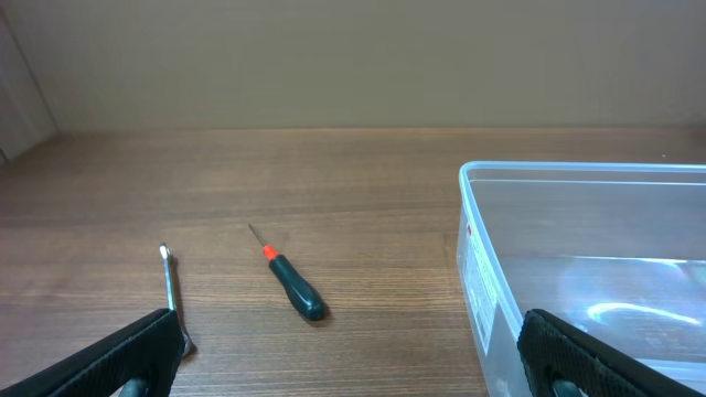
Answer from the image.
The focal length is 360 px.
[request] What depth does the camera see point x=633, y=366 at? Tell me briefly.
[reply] The range from the camera to point x=633, y=366 is 6.3 cm.
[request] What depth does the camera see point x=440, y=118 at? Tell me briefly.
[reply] The range from the camera to point x=440, y=118 is 61.2 cm.
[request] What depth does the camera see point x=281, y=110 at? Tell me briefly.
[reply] The range from the camera to point x=281, y=110 is 61.0 cm.
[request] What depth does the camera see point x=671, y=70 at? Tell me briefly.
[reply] The range from the camera to point x=671, y=70 is 55.8 cm.
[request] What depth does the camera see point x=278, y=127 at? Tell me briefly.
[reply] The range from the camera to point x=278, y=127 is 62.6 cm.
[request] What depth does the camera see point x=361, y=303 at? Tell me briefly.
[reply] The range from the camera to point x=361, y=303 is 30.6 cm.
